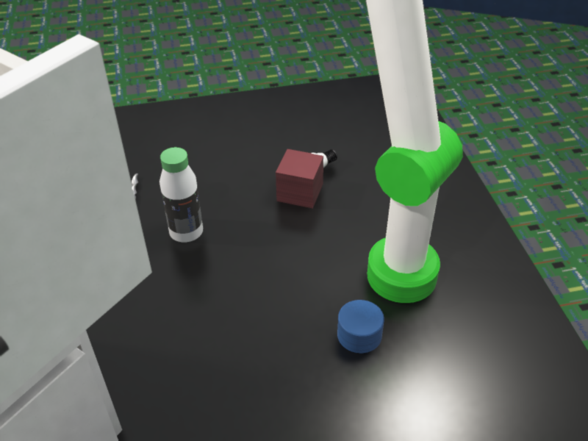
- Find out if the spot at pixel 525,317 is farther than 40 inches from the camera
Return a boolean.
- false
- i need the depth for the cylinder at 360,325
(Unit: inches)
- 28.0 inches
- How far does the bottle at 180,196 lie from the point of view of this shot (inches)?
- 31.2 inches
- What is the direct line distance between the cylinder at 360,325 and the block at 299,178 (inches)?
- 9.0 inches
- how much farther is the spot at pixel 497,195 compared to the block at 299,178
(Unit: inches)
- 56.7 inches
